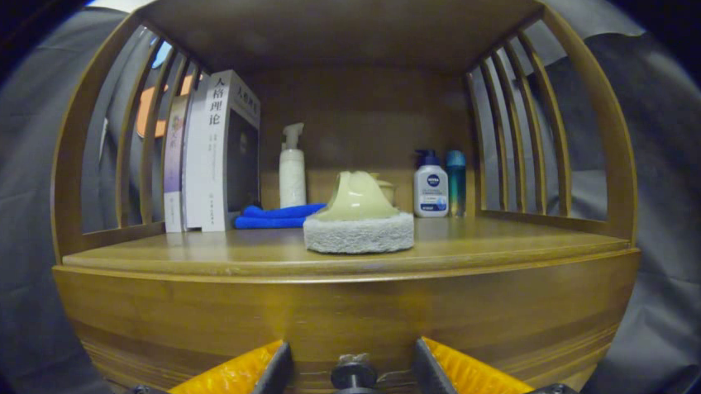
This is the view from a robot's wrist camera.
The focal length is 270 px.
For the spot at pixel (342,354) versus the spot at pixel (216,108), closer to the camera is the spot at pixel (342,354).
Comparing the spot at pixel (394,88) with the spot at pixel (305,368), the nearer to the camera is the spot at pixel (305,368).
The camera is separated from the spot at pixel (302,48) by 0.42 m.
From where the picture was taken, the spot at pixel (290,311) is about 0.12 m away.
Along the camera's viewing axis, the spot at pixel (378,69) is 0.50 m out.
